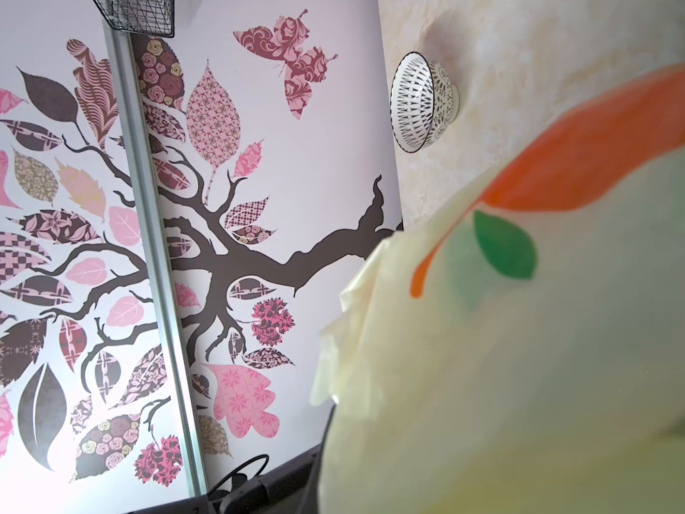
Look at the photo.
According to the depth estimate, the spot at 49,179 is 0.51 m from the camera.
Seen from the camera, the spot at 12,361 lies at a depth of 0.53 m.
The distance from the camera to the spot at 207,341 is 0.61 m.
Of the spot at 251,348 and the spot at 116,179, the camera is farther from the spot at 251,348.
